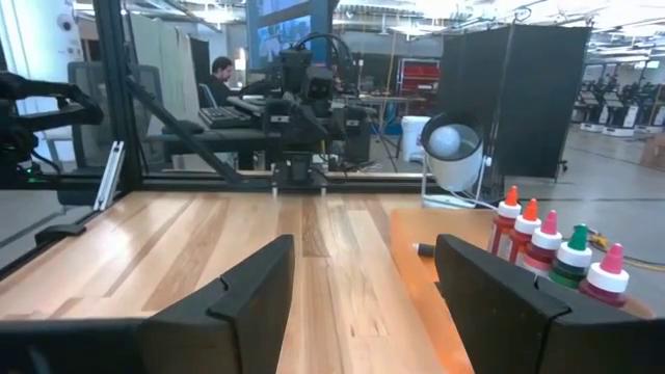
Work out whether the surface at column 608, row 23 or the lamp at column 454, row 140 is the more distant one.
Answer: The surface at column 608, row 23
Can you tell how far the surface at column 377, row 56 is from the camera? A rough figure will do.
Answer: Roughly 420 cm
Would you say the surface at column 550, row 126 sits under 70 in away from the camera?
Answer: No
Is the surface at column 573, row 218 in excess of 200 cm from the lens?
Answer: Yes
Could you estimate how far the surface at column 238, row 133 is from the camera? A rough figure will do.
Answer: Roughly 112 cm
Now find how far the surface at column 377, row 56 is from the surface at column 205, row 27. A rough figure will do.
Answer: Roughly 206 cm
